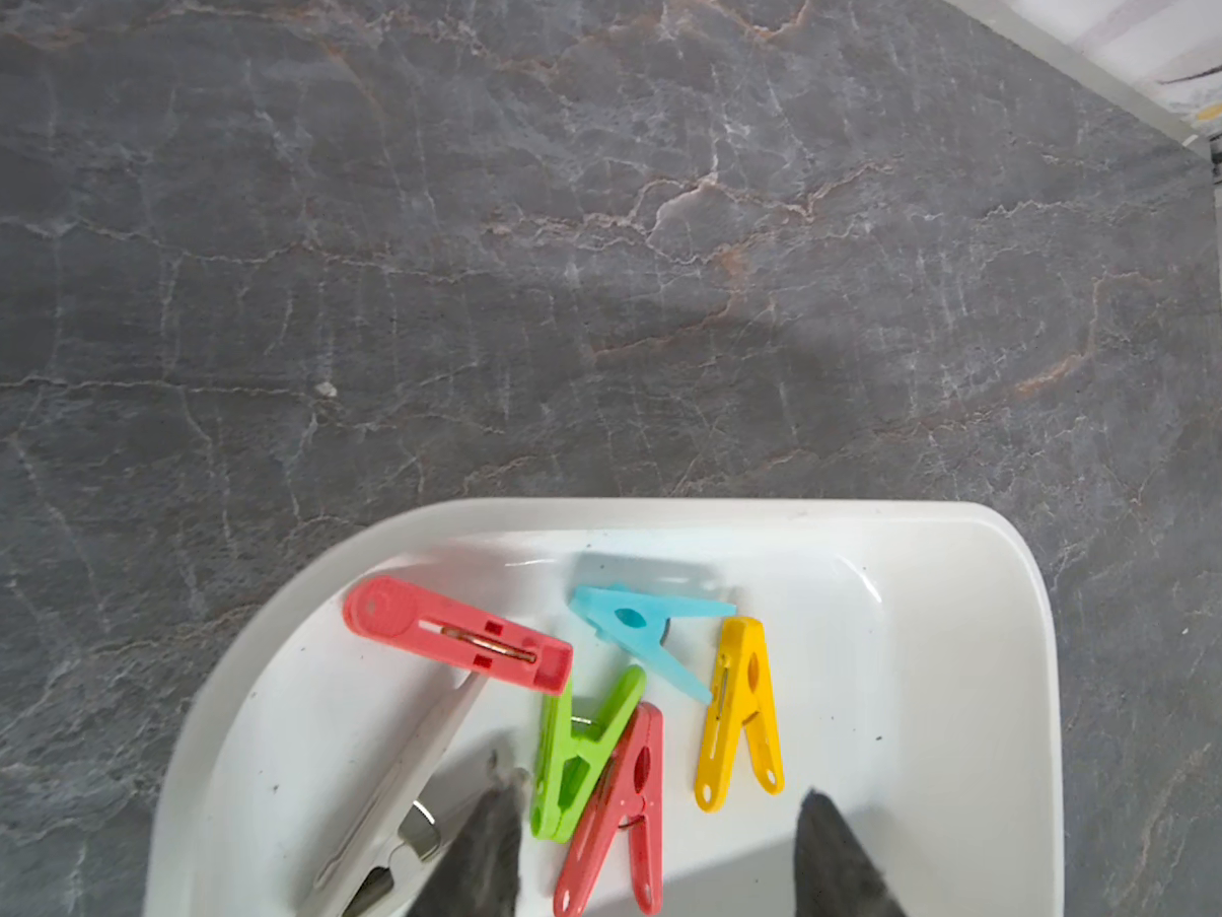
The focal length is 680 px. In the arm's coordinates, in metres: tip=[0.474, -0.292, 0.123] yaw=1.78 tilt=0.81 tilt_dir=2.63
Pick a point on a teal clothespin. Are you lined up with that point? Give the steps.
Teal clothespin: pixel (625, 615)
Spot straight below the gripper: (433, 676)
Error right in the picture ≈ 0.055 m
Error up in the picture ≈ 0.012 m
Picture right, in the arm's axes = (cos(yaw), sin(yaw)) = (cos(1.78), sin(1.78)) = (-0.208, 0.978)
Picture up, in the arm's axes = (-sin(yaw), cos(yaw)) = (-0.978, -0.208)
Move = error right * picture right + error up * picture up = 0.055 * (-0.208, 0.978) + 0.012 * (-0.978, -0.208) = (-0.023, 0.051) m
Target = tip + move = (0.474, -0.292) + (-0.023, 0.051) = (0.451, -0.241) m
Length of the move = sqrt((-0.023)^2 + 0.051^2) = 0.056 m
Lined up (within 0.02 m)? 0.056 >= 0.02, so no
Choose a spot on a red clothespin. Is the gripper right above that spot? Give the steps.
Red clothespin: pixel (394, 611)
Spot straight below the gripper: (433, 676)
Error right in the picture ≈ -0.016 m
Error up in the picture ≈ 0.020 m
Picture right, in the arm's axes = (cos(yaw), sin(yaw)) = (cos(1.78), sin(1.78)) = (-0.208, 0.978)
Picture up, in the arm's axes = (-sin(yaw), cos(yaw)) = (-0.978, -0.208)
Move = error right * picture right + error up * picture up = -0.016 * (-0.208, 0.978) + 0.020 * (-0.978, -0.208) = (-0.016, -0.020) m
Target = tip + move = (0.474, -0.292) + (-0.016, -0.020) = (0.458, -0.312) m
Length of the move = sqrt((-0.016)^2 + (-0.020)^2) = 0.026 m
Lined up (within 0.02 m)? 0.026 >= 0.02, so no
